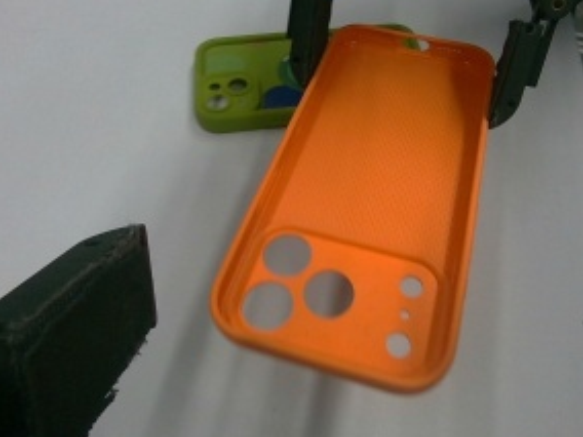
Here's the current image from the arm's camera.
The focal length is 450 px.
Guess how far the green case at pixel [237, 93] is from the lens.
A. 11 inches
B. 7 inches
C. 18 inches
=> A
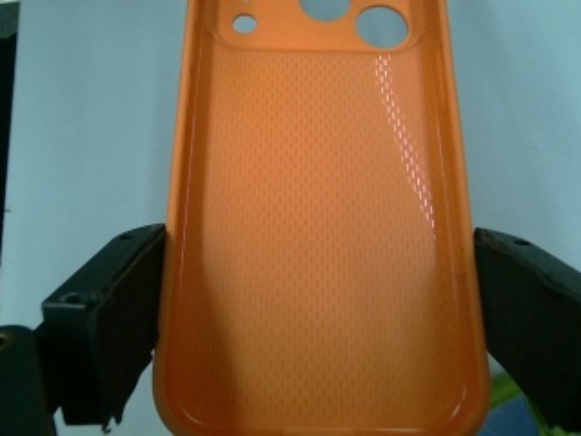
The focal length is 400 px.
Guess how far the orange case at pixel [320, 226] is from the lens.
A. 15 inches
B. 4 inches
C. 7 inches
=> B
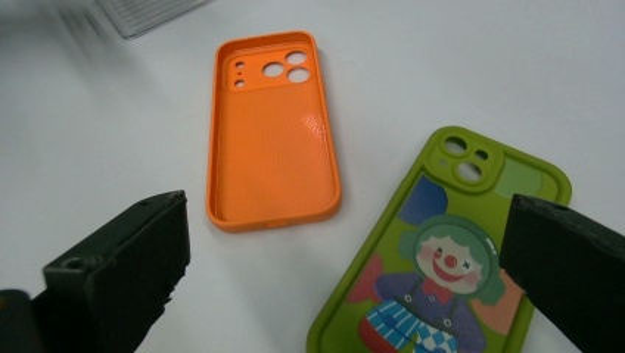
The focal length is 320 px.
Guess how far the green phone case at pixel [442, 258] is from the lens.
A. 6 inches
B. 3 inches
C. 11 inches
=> A
